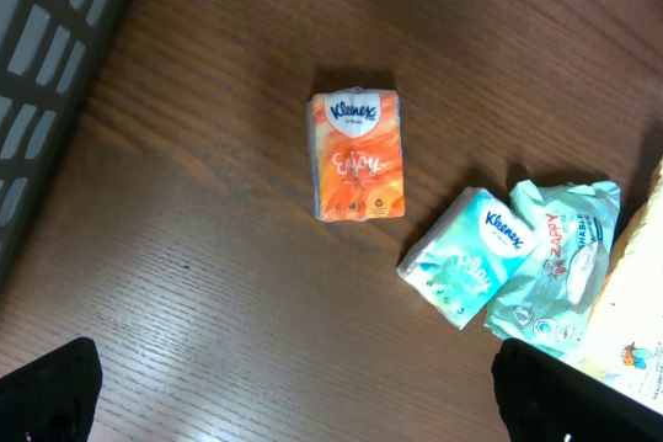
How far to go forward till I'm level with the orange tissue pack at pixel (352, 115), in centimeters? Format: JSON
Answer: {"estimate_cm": 16.2}
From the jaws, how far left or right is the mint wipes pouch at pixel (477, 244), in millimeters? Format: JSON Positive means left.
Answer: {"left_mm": -111}
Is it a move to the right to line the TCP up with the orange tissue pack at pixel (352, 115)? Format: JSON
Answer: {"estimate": true}
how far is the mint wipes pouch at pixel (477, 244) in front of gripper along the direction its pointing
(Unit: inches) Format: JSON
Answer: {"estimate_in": 5.4}
